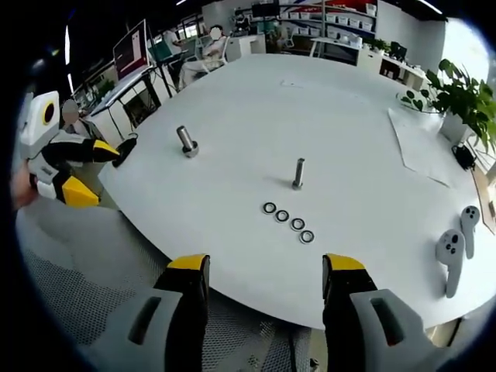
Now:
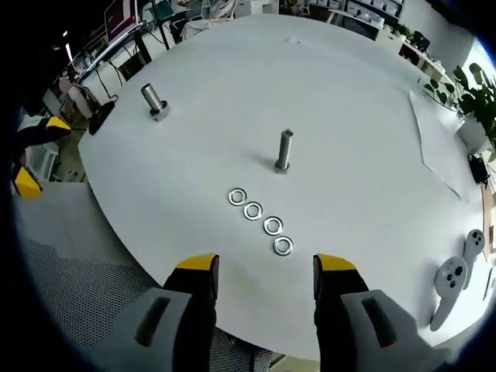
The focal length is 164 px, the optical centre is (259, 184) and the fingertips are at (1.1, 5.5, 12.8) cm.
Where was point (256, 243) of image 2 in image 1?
[286, 237]
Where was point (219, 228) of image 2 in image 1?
[258, 231]
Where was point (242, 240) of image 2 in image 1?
[276, 237]
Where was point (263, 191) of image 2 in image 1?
[287, 202]
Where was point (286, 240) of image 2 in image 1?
[308, 233]
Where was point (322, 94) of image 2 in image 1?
[318, 126]
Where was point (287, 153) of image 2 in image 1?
[301, 174]
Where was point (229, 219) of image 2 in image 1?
[264, 224]
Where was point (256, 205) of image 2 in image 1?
[284, 212]
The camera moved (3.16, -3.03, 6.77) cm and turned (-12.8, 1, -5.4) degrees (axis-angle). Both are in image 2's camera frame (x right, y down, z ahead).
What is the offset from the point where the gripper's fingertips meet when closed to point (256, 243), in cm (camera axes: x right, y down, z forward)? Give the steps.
Same point in image 1: (286, 237)
Lens distortion: small
Corrected for the turn = (286, 237) rotated by (12.8, -1, 5.4) degrees = (279, 201)
Parallax in y = 201 − 243 = -42 px
Pixels from centre = 201 − 184 = 17 px
Depth = (focal length × move down − pixels from centre × move ahead) ÷ parallax = (164 × (-3.03) − 17 × 6.77) ÷ (-42) = (-496.92 − 115.09) ÷ (-42) = -612.01 ÷ (-42) = 14.6 cm
Right of the camera ≈ -0.3 cm
Down from the camera ≈ 5.5 cm
From the fingertips = (right, down, depth) − fingertips = (-0.3, 5.5, 14.6) − (1.1, 5.5, 12.8) = (-1.4, 0.0, 1.8) cm
Is that point where the fingertips would close? no
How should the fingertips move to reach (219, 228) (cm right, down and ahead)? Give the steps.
Same point in image 1: (258, 231)
Lens distortion: small
Corrected for the turn = (258, 231) rotated by (12.8, -1, 5.4) degrees = (253, 193)
Parallax in y = 193 − 228 = -35 px
Pixels from centre = 193 − 184 = 9 px
Depth = (focal length × move down − pixels from centre × move ahead) ÷ parallax = (164 × (-3.03) − 9 × 6.77) ÷ (-35) = (-496.92 − 60.93) ÷ (-35) = -557.85 ÷ (-35) = 15.9 cm
Right of the camera ≈ -4.1 cm
Down from the camera ≈ 4.4 cm
From the fingertips = (right, down, depth) − fingertips = (-4.1, 4.4, 15.9) − (1.1, 5.5, 12.8) = (-5.2, -1.1, 3.1) cm
Is that point where the fingertips would close? no
